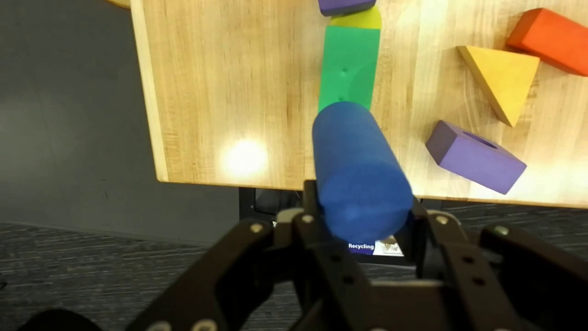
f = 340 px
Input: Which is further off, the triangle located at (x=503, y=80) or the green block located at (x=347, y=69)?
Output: The triangle is the more distant one.
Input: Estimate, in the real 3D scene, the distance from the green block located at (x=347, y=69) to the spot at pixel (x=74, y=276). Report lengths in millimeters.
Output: ~2455 millimeters
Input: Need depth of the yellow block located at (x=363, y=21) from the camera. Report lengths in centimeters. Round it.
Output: The yellow block located at (x=363, y=21) sits about 25 centimeters away.
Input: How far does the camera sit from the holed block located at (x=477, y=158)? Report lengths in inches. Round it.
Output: It's about 13 inches away.
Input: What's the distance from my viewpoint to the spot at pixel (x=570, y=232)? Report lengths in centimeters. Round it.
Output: 143 centimeters.
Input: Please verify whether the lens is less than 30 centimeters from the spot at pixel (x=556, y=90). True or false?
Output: False.
